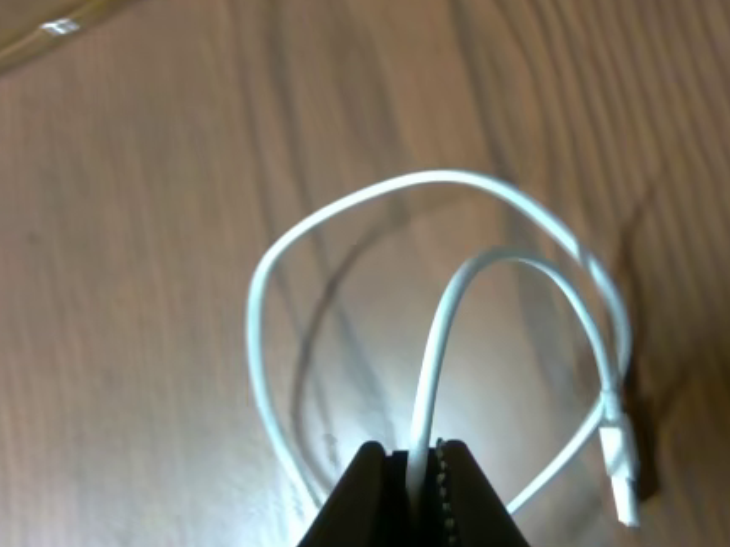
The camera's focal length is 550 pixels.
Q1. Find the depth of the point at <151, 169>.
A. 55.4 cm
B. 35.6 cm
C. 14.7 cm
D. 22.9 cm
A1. D.

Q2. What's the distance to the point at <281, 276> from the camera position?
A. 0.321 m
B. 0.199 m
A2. B.

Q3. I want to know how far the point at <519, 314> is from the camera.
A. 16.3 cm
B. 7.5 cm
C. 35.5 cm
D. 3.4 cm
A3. A.

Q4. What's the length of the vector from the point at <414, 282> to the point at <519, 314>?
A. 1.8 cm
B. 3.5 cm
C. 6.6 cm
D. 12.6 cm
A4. B.

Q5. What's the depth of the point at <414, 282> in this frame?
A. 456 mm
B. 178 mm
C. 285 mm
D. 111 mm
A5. B.

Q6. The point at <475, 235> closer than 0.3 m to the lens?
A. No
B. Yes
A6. B.

